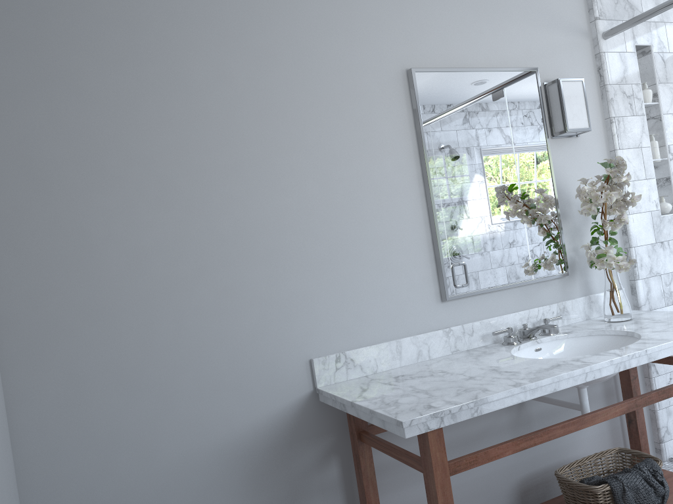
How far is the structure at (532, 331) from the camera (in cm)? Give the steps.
Edge pixels: (492, 333), (562, 318)
True size ≈ 30.6 cm
Size in pixels = √((562 − 492)² + (333 − 318)²) = 72 px
Focal length ≈ 580 px
Distance from the camera = focal length × true size / size in pixels = 580 × 30.6 / 72 = 246.5 cm
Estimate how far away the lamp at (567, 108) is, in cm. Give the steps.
Edge pixels: (562, 78), (570, 136)
True size ≈ 27.6 cm
Size in pixels = √((570 − 562)² + (136 − 78)²) = 59 px
Distance from the camera = focal length × true size / size in pixels = 580 × 27.6 / 59 = 271.3 cm
